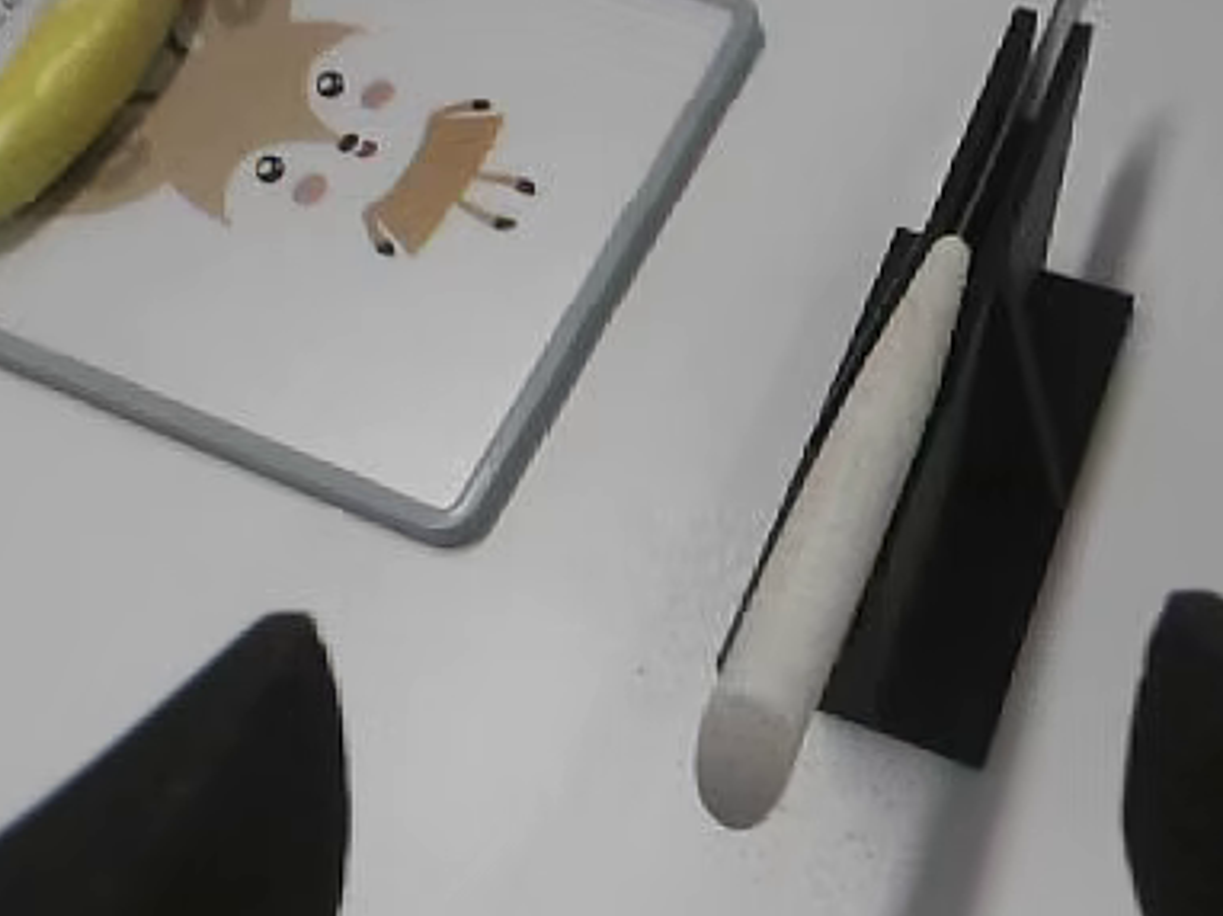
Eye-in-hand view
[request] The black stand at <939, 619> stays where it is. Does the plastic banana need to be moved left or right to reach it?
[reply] right
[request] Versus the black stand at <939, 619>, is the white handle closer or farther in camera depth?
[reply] closer
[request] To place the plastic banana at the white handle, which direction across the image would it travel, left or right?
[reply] right
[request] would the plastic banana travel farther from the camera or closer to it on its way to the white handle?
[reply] closer
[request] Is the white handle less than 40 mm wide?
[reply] yes
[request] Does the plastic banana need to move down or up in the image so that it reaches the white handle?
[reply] down
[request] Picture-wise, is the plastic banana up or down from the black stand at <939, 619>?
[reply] up
